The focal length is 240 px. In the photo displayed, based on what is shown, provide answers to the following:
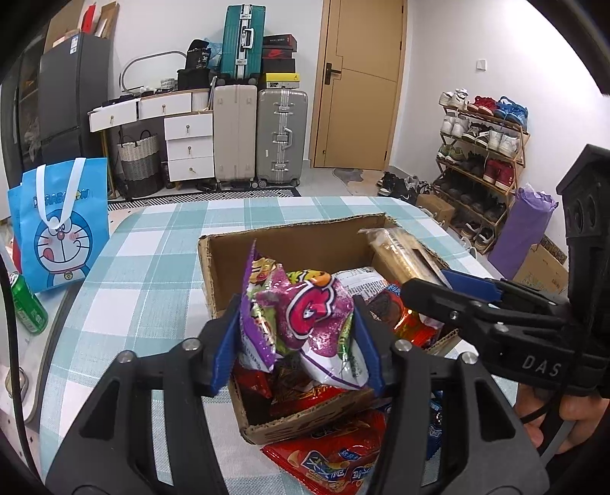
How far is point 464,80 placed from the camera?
4.991 feet

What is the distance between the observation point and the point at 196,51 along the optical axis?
1237mm

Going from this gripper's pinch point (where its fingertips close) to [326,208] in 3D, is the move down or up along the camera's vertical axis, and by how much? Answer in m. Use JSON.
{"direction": "up", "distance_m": 0.103}

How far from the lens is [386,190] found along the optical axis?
233.7cm

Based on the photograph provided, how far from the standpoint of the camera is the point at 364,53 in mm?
2163

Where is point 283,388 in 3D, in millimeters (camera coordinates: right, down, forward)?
(-10, 99, 131)

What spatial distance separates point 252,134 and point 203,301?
161.6cm

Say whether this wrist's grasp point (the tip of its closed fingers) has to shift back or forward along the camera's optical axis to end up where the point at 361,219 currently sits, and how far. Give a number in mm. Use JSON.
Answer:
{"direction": "forward", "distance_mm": 153}

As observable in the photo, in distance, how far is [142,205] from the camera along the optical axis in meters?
1.60

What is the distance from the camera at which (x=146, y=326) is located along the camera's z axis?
25.2cm

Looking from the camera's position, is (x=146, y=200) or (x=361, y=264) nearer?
(x=361, y=264)

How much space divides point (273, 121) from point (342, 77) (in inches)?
58.49

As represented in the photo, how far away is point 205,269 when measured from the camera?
18.6 centimetres

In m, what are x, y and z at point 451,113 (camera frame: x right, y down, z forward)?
(1.420, -1.162, 1.609)

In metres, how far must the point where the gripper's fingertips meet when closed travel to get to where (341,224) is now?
0.16

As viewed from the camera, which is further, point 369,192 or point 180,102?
point 369,192

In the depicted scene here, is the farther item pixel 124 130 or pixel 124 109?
pixel 124 130

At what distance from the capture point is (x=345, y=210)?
0.53 m

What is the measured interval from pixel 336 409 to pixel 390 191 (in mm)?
2452

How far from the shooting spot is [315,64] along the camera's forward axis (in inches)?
86.07

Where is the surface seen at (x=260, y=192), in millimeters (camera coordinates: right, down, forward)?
(-306, -363, 1831)

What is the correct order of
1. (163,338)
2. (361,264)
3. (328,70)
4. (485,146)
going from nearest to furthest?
(163,338) → (361,264) → (485,146) → (328,70)

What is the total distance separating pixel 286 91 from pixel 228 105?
441 mm

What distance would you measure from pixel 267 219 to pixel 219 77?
1.60 metres

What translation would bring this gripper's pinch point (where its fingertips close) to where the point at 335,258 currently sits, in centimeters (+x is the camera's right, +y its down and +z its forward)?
(4.8, -0.9, 16.9)

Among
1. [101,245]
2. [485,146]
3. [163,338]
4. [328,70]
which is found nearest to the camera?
[163,338]

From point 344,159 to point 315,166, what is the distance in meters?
0.43
